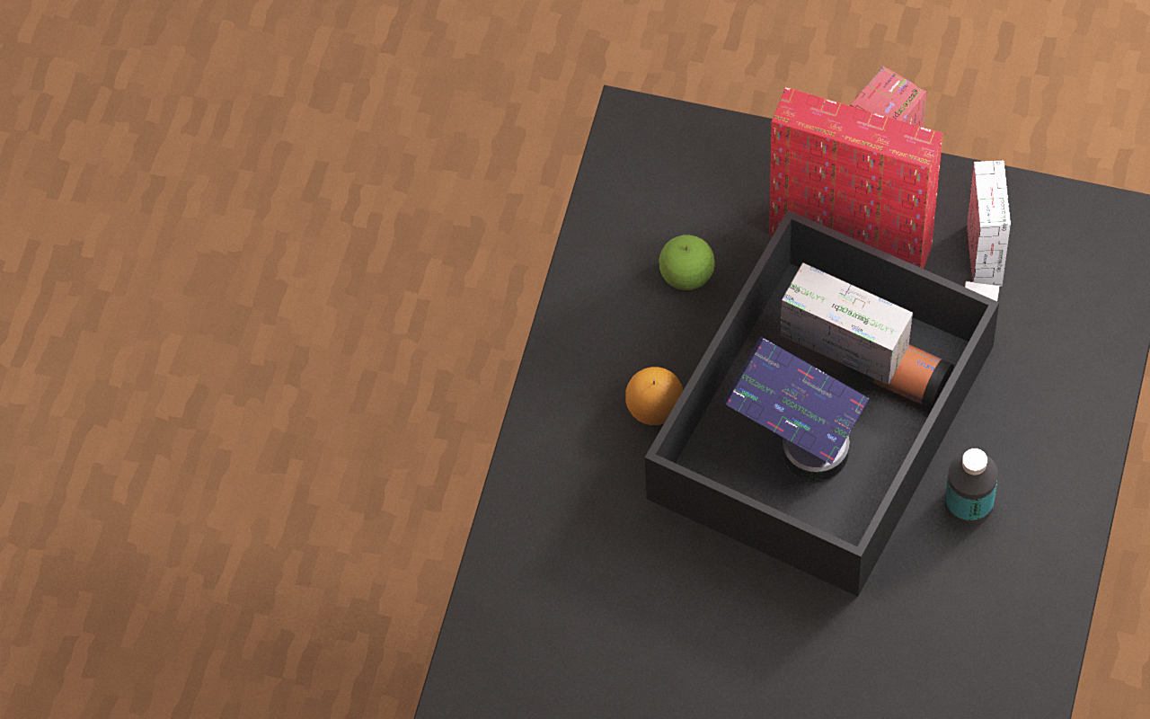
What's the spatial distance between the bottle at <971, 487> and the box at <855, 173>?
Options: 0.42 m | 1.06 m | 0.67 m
0.42 m
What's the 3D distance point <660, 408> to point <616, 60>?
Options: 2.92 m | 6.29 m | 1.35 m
1.35 m
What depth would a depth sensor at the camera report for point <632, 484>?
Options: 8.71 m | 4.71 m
4.71 m
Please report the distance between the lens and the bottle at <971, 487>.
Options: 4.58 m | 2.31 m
4.58 m
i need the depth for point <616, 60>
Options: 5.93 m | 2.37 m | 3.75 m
5.93 m
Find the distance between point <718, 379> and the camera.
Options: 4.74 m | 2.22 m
4.74 m
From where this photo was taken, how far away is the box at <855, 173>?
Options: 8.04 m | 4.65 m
4.65 m
